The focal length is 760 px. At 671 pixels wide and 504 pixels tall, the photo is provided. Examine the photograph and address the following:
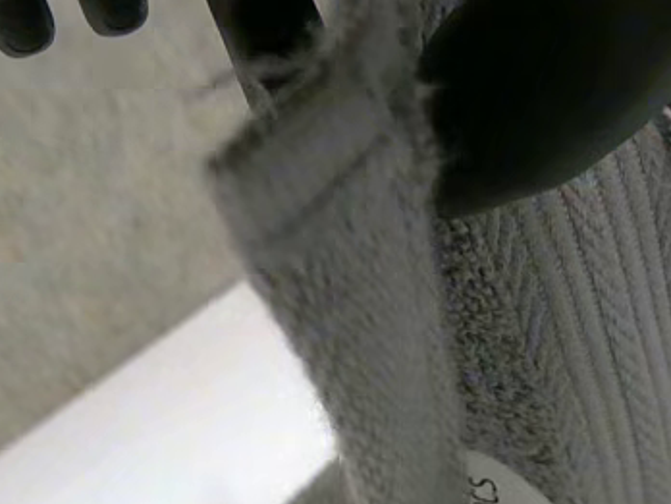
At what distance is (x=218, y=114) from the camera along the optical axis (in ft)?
2.27

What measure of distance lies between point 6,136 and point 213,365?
10.07 inches

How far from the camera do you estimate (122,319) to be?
68.4 cm

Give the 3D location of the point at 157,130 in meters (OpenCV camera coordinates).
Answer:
(-0.158, -0.108, 0.671)

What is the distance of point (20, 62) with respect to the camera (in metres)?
0.62

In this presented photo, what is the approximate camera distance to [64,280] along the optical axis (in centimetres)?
65.8

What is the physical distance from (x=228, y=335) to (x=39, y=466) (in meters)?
0.18

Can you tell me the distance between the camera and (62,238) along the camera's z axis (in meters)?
0.65

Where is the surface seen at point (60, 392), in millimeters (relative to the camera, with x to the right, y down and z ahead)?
(-243, 125, 670)

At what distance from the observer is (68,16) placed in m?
0.63

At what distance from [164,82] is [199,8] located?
0.237 feet

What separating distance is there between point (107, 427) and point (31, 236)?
0.583 ft

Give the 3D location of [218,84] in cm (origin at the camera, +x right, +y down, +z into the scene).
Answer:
(-10.6, -15.2, 68.7)

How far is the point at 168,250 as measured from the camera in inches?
27.23

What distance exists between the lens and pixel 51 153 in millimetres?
638

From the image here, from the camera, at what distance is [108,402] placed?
2.061 feet
